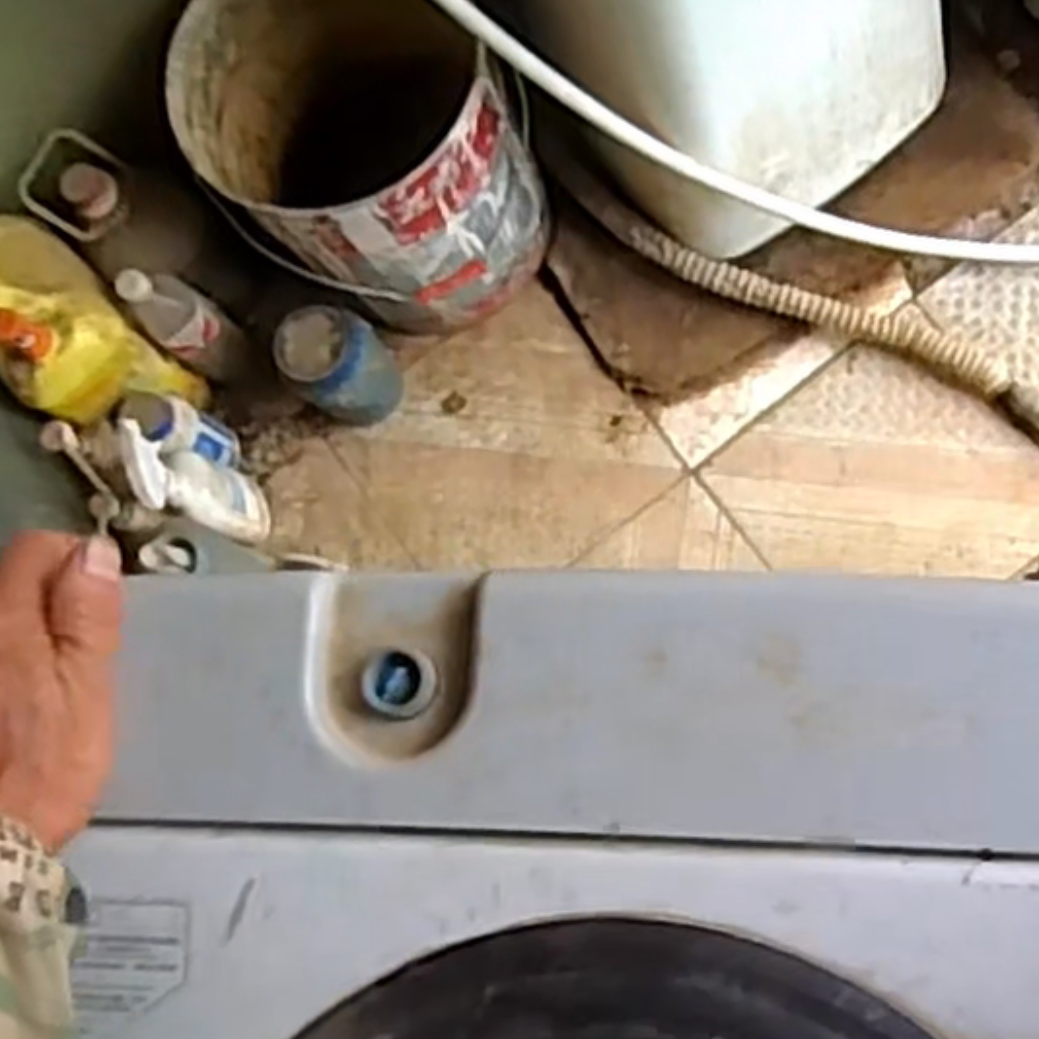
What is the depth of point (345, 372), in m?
1.242
